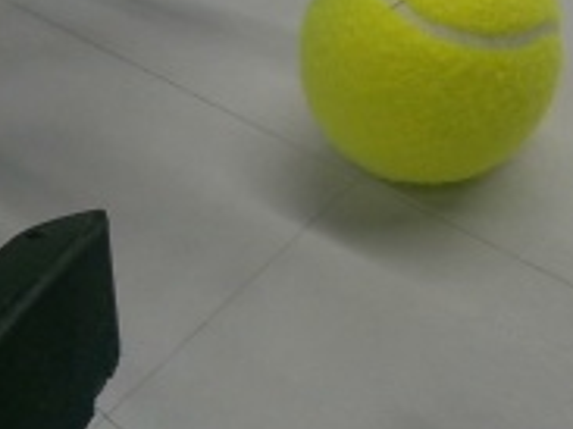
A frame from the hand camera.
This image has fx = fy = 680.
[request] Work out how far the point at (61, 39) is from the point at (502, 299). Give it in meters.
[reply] That's roughly 0.193 m.
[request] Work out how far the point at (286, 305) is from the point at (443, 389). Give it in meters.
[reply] That's roughly 0.044 m.
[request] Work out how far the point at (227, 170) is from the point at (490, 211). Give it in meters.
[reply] That's roughly 0.078 m.
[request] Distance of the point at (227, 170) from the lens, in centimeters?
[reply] Around 20.6 cm.
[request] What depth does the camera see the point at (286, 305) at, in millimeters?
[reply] It's 171 mm away.
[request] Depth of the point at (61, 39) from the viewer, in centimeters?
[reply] Close to 26.6 cm.
